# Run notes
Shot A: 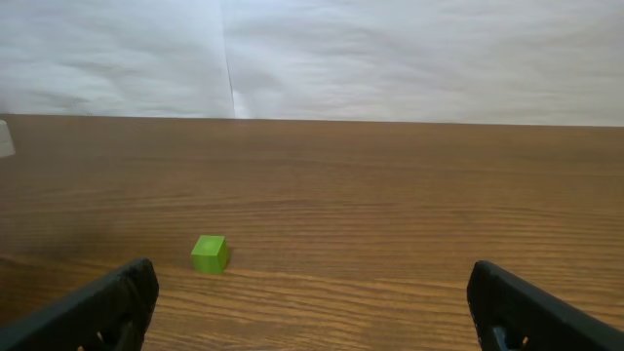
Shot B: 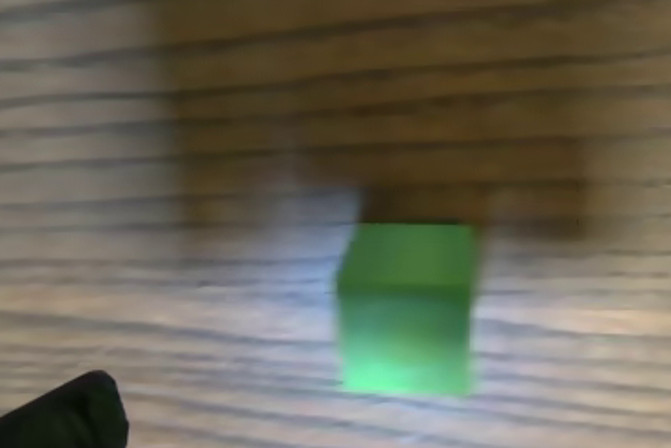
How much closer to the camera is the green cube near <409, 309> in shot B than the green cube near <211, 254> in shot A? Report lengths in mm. 192
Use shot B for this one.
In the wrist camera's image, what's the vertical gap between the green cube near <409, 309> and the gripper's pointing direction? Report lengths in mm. up by 7
